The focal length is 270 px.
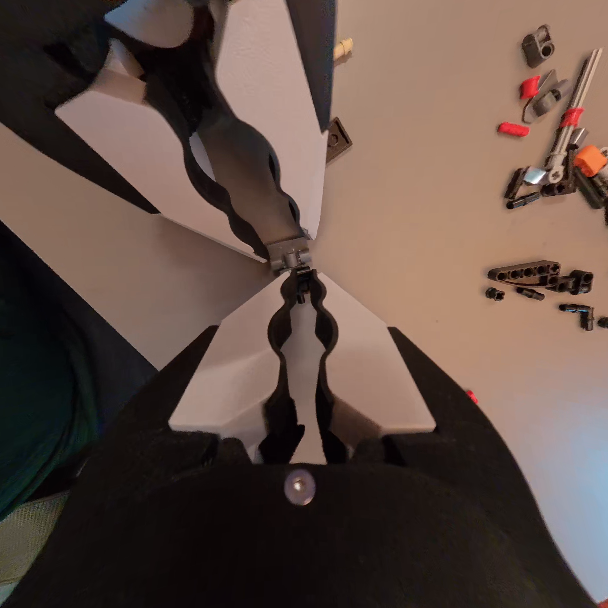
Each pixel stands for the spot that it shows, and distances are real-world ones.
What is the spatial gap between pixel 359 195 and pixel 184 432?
0.14 meters

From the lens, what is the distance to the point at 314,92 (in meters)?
0.09

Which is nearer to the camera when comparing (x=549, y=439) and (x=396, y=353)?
(x=396, y=353)

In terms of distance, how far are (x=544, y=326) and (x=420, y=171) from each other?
0.449ft

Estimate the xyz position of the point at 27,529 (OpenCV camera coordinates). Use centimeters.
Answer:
(-28.0, 22.8, 27.7)

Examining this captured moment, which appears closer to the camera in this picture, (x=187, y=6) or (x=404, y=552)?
(x=404, y=552)

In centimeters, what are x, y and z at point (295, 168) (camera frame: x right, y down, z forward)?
(-0.4, -5.3, 10.5)

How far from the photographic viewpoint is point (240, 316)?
0.10 meters

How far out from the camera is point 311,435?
20.3 centimetres

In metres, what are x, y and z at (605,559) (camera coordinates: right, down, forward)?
(0.280, 0.237, 0.256)

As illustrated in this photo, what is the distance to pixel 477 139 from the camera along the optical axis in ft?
0.49

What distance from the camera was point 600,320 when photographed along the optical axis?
0.18 metres

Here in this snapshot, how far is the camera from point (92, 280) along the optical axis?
0.535ft

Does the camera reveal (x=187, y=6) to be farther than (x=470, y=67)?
No

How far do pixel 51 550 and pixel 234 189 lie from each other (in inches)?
5.92

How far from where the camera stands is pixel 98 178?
0.09 meters

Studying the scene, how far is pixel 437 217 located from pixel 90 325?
0.29 meters

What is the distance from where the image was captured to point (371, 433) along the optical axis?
65 millimetres

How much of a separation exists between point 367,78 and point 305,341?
152 millimetres

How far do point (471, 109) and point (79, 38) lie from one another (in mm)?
171

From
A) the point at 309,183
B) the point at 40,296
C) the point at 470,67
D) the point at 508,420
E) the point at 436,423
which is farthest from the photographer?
the point at 40,296

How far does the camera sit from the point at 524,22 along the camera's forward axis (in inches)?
5.30

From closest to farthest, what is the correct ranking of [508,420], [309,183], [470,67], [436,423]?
[436,423] → [309,183] → [470,67] → [508,420]
